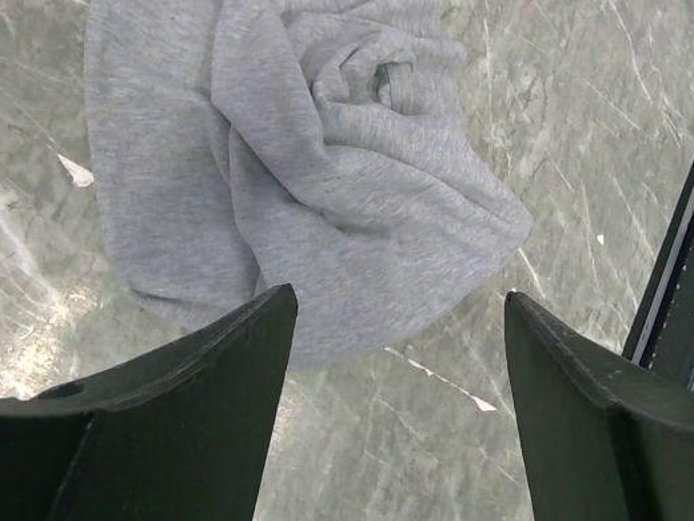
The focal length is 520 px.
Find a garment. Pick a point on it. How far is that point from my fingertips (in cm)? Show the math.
Where the fingertips would meet: at (397, 300), depth ~ 14.9 cm
Garment: at (276, 135), depth ~ 26.2 cm
Forward = object depth - fingertip depth = 26.2 - 14.9 = 11.3 cm
Right of the fingertips ~ -6.5 cm
Down from the fingertips ~ -6.9 cm
Straight-line distance = sqrt(forward**2 + right**2 + down**2) = sqrt(11.3**2 + (-6.5)**2 + (-6.9)**2) = 14.7 cm
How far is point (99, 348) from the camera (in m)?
0.28
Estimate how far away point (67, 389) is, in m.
0.08
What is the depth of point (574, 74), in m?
0.45
